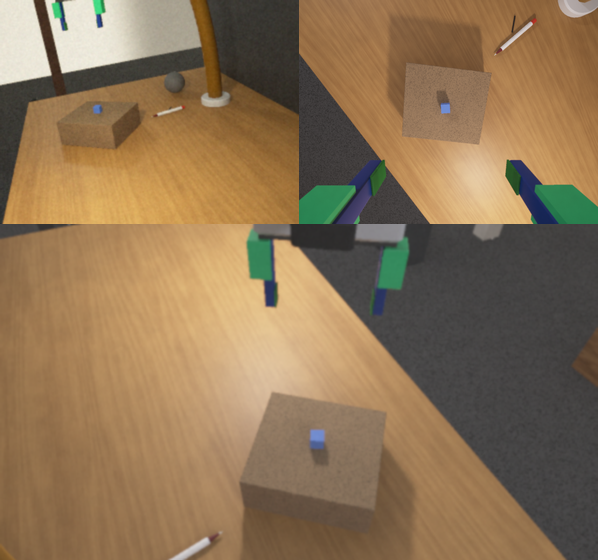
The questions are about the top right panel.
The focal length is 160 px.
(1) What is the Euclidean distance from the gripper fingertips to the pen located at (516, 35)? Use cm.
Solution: Estimated at 35.8 cm.
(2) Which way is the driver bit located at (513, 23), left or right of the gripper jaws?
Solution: Right.
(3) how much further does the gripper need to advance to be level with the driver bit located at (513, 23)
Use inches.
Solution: Roughly 11.4 in ahead of the tips.
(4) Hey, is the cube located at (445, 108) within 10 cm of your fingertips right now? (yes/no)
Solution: no
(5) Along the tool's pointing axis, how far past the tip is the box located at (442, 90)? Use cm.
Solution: Roughly 22.6 cm ahead of the tips.
